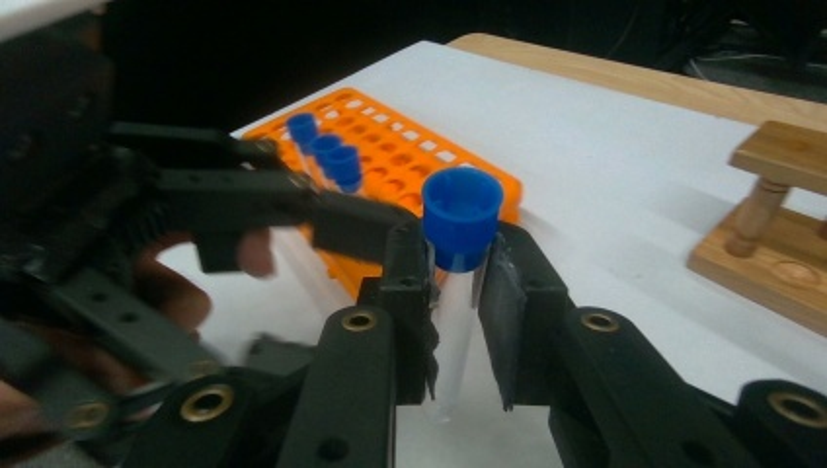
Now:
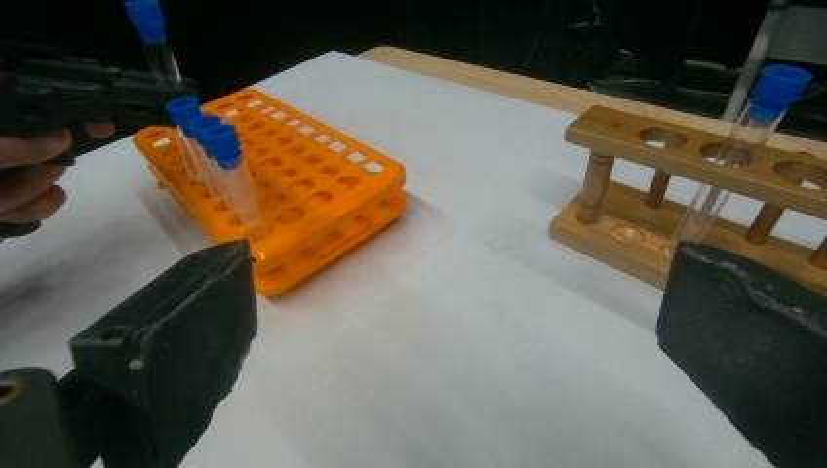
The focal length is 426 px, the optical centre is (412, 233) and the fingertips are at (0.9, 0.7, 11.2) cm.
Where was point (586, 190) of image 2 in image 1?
[744, 218]
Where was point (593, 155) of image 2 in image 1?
[763, 181]
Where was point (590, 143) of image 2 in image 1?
[764, 170]
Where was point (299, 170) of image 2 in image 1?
[407, 182]
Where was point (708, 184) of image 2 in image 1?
out of view
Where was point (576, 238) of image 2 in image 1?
[724, 273]
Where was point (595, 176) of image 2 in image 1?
[762, 205]
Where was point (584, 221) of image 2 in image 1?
[735, 253]
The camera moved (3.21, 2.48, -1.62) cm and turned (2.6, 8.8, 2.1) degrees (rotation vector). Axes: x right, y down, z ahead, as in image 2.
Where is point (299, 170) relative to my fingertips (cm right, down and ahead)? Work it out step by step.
Match in image 1: (407, 182)
Lens distortion: small
Without the rotation = (407, 182) rotated by (-2.6, -8.8, -2.1) degrees = (340, 202)
Shift in x = 340 − 299 = 41 px
Pixels from centre = 340 − 412 = -72 px
Depth = (focal length × move right − pixels from centre × move ahead) / shift = (426 × 3.21 − (-72) × (-1.62)) / 41 = (1367.46 − 116.64) / 41 = 1250.82 / 41 = 30.5 cm
Right of the camera = (x − centre x) × depth / focal length = (299 − 412) × 30.5 / 426 = -8.1 cm
Down from the camera = (y − centre y) × depth / focal length = (170 − 233) × 30.5 / 426 = -4.5 cm
From the fingertips = (right, down, depth) − fingertips = (-8.1, -4.5, 30.5) − (0.9, 0.7, 11.2) = (-9.0, -5.2, 19.3) cm
Between the fingers? no
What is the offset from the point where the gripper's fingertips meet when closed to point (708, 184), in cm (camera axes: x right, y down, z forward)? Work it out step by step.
Match in image 1: out of view, so can't triangulate
Depth ≈ 20.0 cm
Right of the camera ≈ 14.1 cm
Down from the camera ≈ -2.3 cm
From the fingertips = (right, down, depth) − fingertips = (14.1, -2.3, 20.0) − (0.9, 0.7, 11.2) = (13.2, -3.0, 8.8) cm
Between the fingers? no
